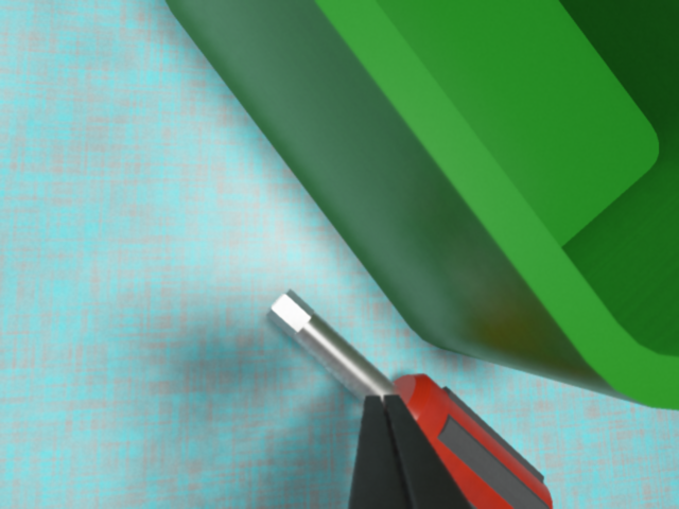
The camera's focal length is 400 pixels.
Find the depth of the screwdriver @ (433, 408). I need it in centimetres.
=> around 10.4cm
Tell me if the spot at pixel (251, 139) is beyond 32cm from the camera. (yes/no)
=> no
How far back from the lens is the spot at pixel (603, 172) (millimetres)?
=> around 148mm
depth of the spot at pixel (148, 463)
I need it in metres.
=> around 0.115m
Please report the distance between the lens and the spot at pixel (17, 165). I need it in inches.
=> around 4.6in
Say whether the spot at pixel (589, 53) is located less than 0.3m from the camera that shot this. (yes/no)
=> yes
